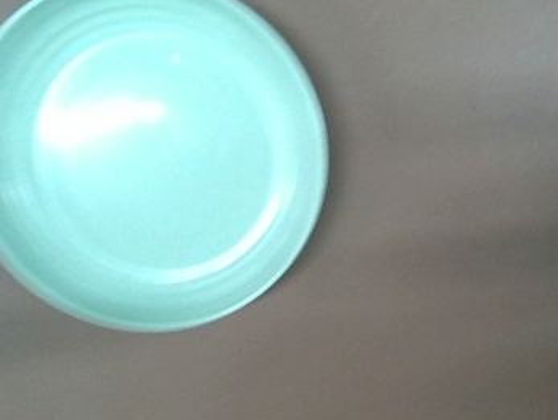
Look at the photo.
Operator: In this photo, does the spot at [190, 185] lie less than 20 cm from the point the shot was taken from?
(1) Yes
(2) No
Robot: (2) No
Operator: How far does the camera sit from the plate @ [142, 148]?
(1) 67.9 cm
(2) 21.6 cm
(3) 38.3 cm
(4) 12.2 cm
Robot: (3) 38.3 cm
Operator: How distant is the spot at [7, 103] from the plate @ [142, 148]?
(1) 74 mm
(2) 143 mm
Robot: (1) 74 mm
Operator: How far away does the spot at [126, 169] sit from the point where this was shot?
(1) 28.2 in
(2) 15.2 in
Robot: (2) 15.2 in
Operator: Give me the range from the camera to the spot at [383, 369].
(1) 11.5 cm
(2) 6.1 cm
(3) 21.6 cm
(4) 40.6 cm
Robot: (4) 40.6 cm
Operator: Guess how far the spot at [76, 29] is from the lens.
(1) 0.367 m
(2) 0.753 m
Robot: (1) 0.367 m
